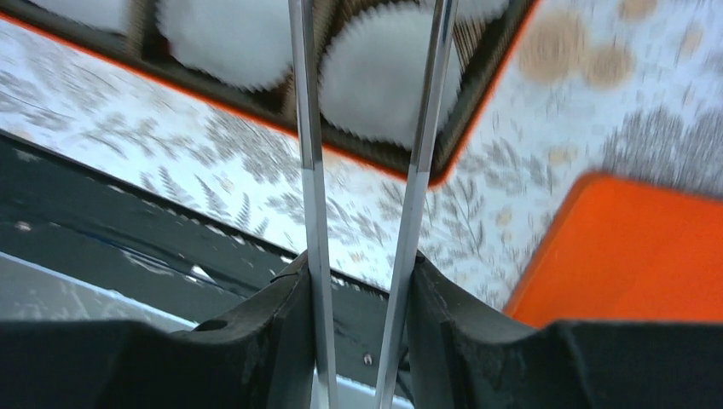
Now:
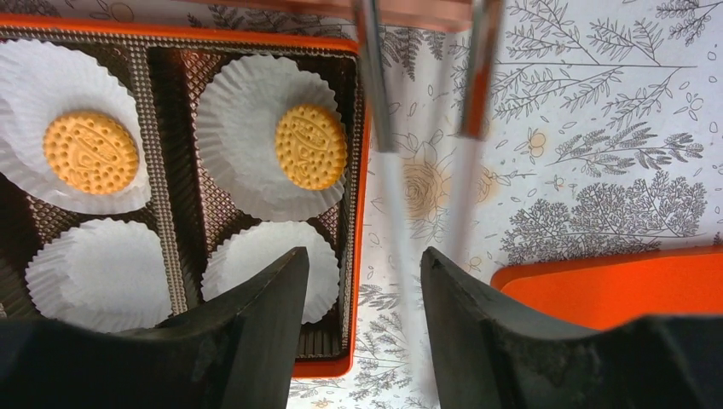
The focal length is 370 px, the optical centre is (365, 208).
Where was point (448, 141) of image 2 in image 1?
[610, 1]
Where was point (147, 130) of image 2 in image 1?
out of view
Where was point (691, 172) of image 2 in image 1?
out of view
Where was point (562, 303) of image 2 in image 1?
[630, 228]
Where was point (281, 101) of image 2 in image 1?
out of view
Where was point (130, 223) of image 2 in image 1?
out of view
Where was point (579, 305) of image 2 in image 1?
[645, 237]
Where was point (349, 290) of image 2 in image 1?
[475, 99]
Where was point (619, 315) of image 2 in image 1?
[675, 264]
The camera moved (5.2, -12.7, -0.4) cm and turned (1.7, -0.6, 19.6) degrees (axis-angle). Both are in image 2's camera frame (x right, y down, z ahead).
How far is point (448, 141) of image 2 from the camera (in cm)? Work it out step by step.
Same point in image 1: (610, 1)
Lens distortion: small
With the camera's turn undone = (610, 1) rotated by (-1.7, 0.6, -19.6) degrees = (530, -56)
Shift in y = -56 − 141 = -197 px
Pixels from centre = -56 − 208 = -264 px
Depth = (focal length × move down − pixels from centre × move ahead) ÷ shift = (370 × (-12.7) − (-264) × (-0.4)) ÷ (-197) = (-4699 − 105.6) ÷ (-197) = -4804.6 ÷ (-197) = 24.4 cm
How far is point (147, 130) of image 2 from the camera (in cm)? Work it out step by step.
Same point in image 1: out of view, so can't triangulate
Estimated depth ≈ 17.9 cm
